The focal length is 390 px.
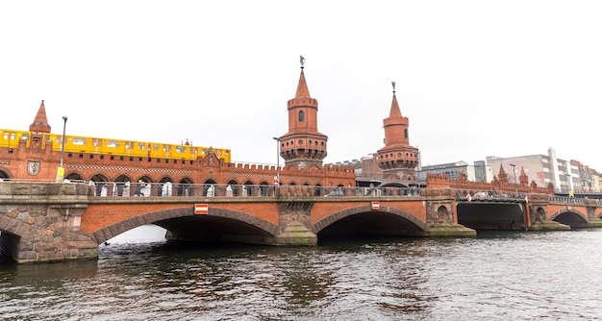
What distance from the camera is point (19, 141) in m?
38.6

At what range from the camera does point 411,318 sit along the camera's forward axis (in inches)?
490

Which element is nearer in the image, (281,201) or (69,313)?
(69,313)

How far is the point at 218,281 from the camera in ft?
60.6

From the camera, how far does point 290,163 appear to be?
63.7 metres

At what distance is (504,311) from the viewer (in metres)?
13.3

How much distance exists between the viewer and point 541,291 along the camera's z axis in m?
16.3

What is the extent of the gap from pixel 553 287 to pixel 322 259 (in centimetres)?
1302

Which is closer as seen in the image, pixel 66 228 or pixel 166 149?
pixel 66 228

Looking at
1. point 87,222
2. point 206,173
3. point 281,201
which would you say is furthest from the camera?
point 206,173

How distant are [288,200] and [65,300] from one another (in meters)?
19.4

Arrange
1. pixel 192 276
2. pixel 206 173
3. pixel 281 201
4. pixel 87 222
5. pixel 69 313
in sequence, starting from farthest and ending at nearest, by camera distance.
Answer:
pixel 206 173 > pixel 281 201 > pixel 87 222 > pixel 192 276 > pixel 69 313

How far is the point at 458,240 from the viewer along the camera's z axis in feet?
127

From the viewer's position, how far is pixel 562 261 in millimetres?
24719

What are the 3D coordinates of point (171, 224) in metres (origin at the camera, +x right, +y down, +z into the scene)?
(-13.87, 6.86, 41.66)

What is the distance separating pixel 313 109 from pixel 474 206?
96.6ft

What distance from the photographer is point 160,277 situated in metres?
19.4

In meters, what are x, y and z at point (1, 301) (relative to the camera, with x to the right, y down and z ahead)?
(-10.90, 5.13, 14.13)

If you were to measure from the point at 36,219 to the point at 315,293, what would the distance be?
16850 millimetres

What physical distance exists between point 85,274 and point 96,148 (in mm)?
27728

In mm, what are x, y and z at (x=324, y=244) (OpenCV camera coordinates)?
(2235, 7983, 36844)

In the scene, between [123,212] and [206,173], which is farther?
[206,173]

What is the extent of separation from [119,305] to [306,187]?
21142 millimetres
